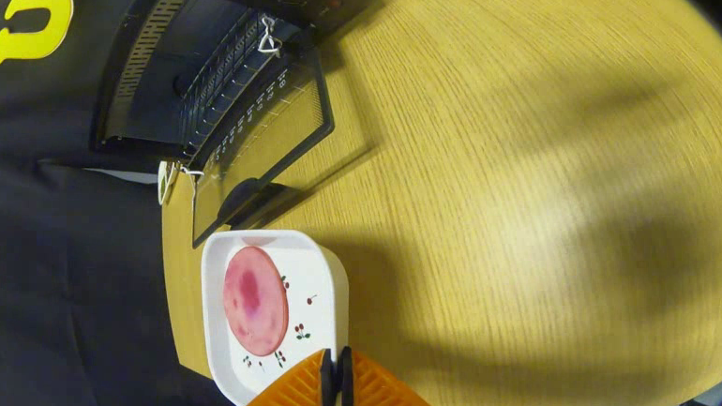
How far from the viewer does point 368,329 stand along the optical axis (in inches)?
6.98

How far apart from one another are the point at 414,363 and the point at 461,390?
0.035m

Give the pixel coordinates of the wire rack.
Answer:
(225, 78)

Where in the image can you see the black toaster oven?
[186, 63]

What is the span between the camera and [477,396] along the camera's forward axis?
0.121 meters

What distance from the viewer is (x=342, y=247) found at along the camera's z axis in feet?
0.656

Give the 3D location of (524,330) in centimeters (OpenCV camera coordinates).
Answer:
(7.9, 6.7, 11.5)

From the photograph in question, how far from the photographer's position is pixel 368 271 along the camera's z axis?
18.4cm

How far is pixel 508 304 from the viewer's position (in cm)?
12.4

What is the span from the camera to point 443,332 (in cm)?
14.4

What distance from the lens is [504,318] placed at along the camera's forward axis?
12.4cm

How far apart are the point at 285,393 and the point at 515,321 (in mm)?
109

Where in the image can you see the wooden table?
(534,195)

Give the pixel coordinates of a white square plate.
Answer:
(308, 280)

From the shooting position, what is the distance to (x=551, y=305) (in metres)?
0.109

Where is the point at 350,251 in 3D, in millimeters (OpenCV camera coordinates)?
(-7, 36, 196)
